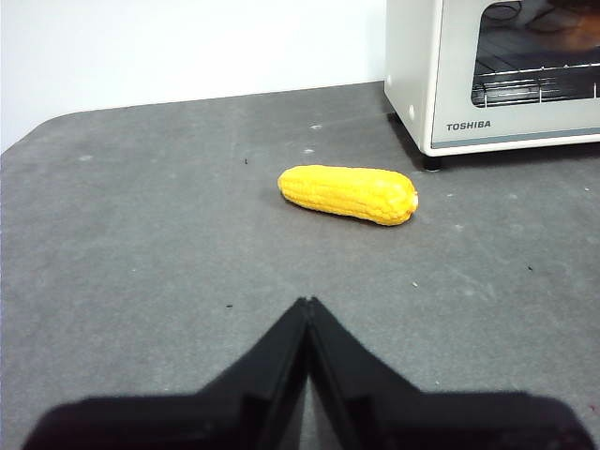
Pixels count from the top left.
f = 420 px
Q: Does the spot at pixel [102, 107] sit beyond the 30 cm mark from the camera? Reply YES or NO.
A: YES
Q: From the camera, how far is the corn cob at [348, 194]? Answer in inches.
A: 14.1 in.
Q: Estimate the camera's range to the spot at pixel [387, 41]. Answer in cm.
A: It's about 53.4 cm away.
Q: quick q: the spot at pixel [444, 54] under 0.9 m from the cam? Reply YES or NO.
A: YES
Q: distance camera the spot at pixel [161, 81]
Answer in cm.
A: Approximately 70.4 cm.
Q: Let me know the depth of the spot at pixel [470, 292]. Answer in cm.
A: Close to 29.1 cm.
